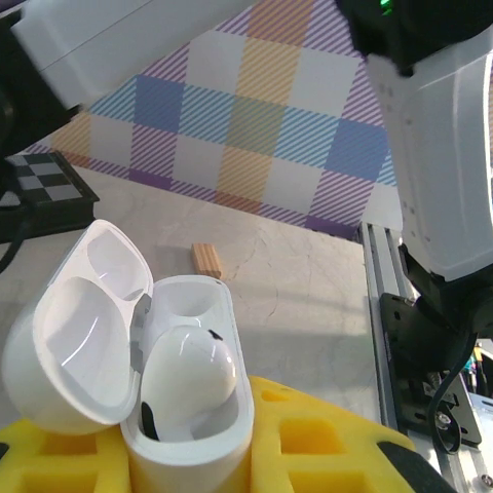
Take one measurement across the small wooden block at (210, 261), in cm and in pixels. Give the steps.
True span ≈ 3.4 cm
Edges: (193, 261), (220, 261)
Apparent span = 220 - 193 = 27 px
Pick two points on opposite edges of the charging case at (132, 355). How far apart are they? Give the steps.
True span ≈ 3.7 cm
Edges: (36, 296), (251, 429)
Apparent span = √((251 - 36)² + (429 - 296)²) = 253 px
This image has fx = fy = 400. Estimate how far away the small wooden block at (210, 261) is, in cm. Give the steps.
Distance = focal length × true span / apparent span = 400 × 3.4 / 27 = 50.4 cm
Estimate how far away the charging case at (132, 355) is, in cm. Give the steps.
Distance = focal length × true span / apparent span = 400 × 3.7 / 253 = 5.8 cm
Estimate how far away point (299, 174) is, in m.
0.700
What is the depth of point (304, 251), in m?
0.597
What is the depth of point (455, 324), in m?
0.358
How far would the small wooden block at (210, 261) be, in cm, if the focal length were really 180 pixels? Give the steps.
Distance = focal length × true span / apparent span = 180 × 3.4 / 27 = 22.7 cm
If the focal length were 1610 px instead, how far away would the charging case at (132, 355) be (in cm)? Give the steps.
Distance = focal length × true span / apparent span = 1610 × 3.7 / 253 = 23.5 cm
